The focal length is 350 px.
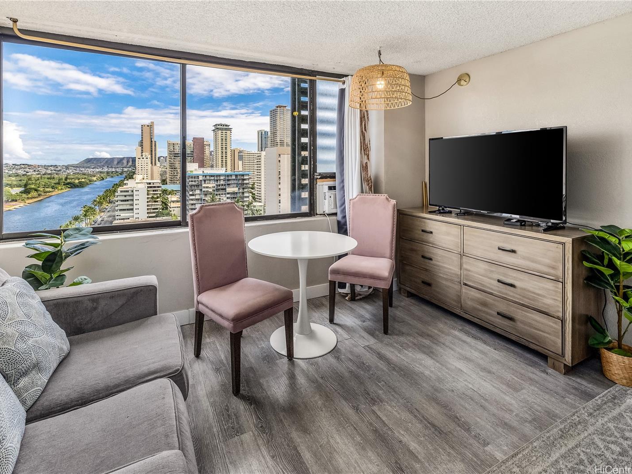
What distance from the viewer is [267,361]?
2.44m

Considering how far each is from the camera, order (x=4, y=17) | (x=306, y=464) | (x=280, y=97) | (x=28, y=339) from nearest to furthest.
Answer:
1. (x=28, y=339)
2. (x=306, y=464)
3. (x=4, y=17)
4. (x=280, y=97)

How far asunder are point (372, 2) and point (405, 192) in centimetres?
208

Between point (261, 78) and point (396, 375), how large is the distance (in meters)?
2.89

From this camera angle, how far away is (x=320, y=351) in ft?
8.35

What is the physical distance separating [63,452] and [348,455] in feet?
3.77

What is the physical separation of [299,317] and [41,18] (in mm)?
2725

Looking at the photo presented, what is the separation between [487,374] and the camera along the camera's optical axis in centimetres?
230

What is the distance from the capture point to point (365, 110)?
363cm

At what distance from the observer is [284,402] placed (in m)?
2.01

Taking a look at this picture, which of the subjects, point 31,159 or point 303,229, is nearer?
point 31,159

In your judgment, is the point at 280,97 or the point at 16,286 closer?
the point at 16,286

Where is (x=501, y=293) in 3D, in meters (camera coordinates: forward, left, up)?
(2.69, -1.40, -0.43)

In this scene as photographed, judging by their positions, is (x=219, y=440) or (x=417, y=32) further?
(x=417, y=32)

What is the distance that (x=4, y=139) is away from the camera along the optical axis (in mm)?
2466

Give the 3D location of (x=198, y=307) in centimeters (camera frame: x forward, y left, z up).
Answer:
(238, 81, -49)

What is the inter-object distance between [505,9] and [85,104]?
3.07 metres

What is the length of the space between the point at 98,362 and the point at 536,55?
3.61 m

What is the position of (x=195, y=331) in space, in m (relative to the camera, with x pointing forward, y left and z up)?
(2.57, 0.90, -0.71)

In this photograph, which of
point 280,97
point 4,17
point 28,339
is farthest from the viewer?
point 280,97

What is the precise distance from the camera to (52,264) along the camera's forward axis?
2.21m

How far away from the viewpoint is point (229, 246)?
2.58m

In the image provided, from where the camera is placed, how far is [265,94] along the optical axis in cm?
346
